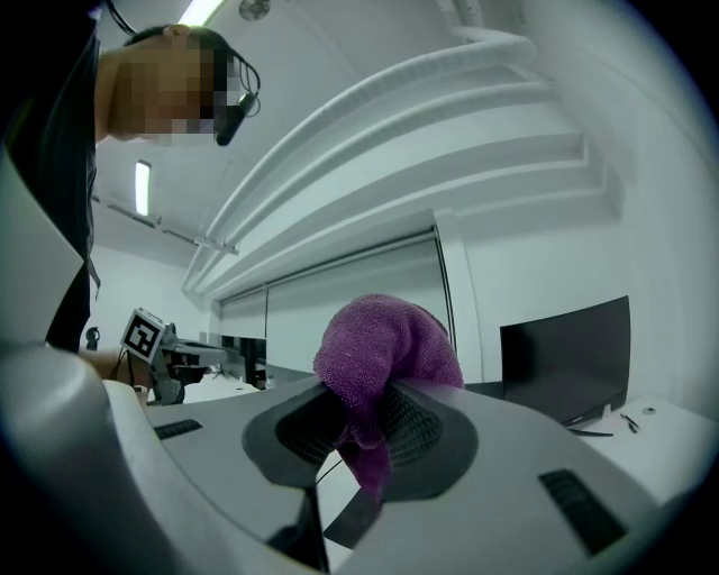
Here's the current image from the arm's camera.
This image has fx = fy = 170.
[INFO] sensor-to-spot at (347, 222) distance: 3.4 ft.
[INFO] true distance the spot at (296, 285) to the spot at (256, 284): 2.2 ft.
[INFO] the spot at (296, 285)/the spot at (302, 218) farther from lens: The spot at (296, 285).
[INFO] distance from camera to the spot at (436, 172): 2.5 ft.
